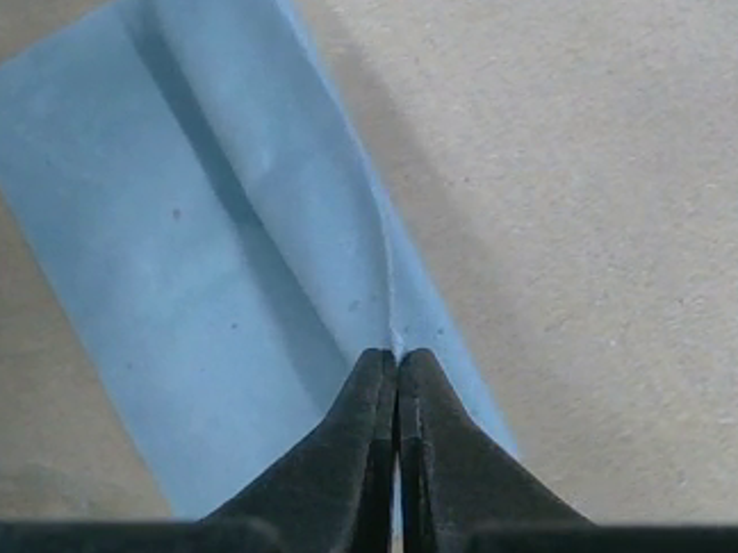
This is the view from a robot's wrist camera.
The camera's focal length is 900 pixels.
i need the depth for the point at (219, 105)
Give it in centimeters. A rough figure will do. 19 centimeters
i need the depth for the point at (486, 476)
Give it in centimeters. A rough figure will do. 9 centimeters
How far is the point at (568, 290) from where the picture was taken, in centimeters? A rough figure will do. 19 centimeters
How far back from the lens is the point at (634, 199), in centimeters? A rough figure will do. 19 centimeters
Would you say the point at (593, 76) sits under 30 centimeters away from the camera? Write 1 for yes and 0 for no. 1
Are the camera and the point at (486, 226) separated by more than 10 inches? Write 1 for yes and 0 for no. 0
